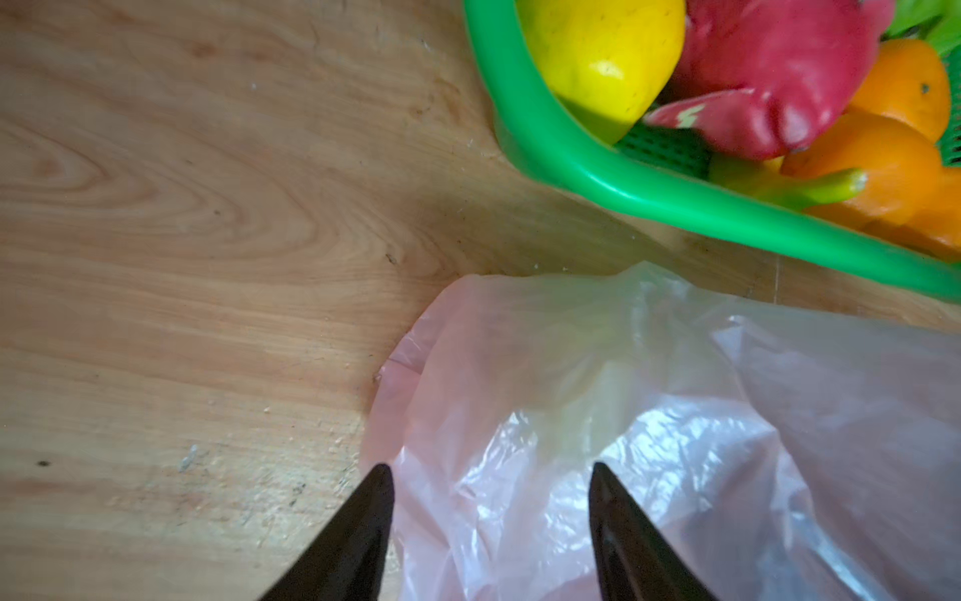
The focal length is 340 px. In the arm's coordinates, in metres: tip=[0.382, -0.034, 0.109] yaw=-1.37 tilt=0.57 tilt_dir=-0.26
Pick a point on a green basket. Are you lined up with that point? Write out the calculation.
Green basket: pixel (572, 156)
Spot straight below the gripper: (473, 461)
Offset right in the image ≈ 0.024 m
Offset up in the image ≈ 0.087 m
Image right, in the arm's axes = (cos(yaw), sin(yaw)) = (cos(-1.37), sin(-1.37)) = (0.199, -0.980)
Image up, in the arm's axes = (-sin(yaw), cos(yaw)) = (0.980, 0.199)
Move = offset right × image right + offset up × image up = 0.024 × (0.199, -0.980) + 0.087 × (0.980, 0.199) = (0.090, -0.006) m
New position = tip + move = (0.382, -0.034) + (0.090, -0.006) = (0.472, -0.040) m
Distance to move = √(0.090² + (-0.006)²) = 0.090 m
Lined up (within 0.02 m)? 0.090 ≥ 0.02, so no
